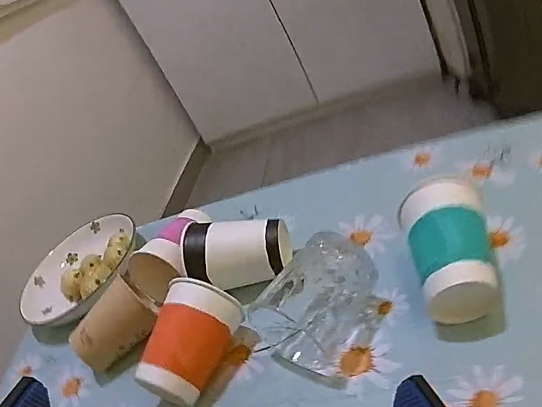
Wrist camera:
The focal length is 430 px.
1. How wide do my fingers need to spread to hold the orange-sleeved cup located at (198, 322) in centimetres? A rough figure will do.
6
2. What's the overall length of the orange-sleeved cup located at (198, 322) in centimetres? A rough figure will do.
10
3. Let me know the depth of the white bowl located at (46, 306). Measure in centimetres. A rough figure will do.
53
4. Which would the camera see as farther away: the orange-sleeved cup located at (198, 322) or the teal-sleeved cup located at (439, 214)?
orange-sleeved cup
